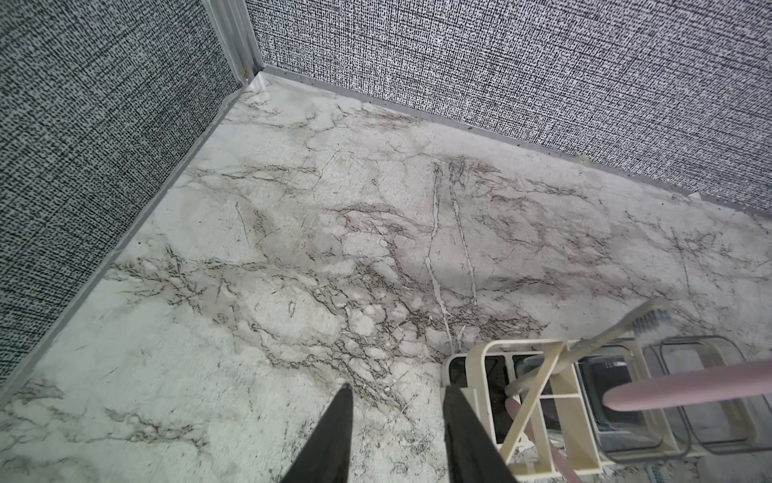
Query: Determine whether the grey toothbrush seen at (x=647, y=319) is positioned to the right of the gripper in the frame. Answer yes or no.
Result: yes
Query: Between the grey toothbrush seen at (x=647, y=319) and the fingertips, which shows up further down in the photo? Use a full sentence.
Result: The fingertips are further down in the photo.
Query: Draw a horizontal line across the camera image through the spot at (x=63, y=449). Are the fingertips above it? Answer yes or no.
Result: Yes.
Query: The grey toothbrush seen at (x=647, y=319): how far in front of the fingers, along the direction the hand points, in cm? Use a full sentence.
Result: Along where the gripper points, the separation between its tips and the grey toothbrush seen at (x=647, y=319) is 4.7 cm.
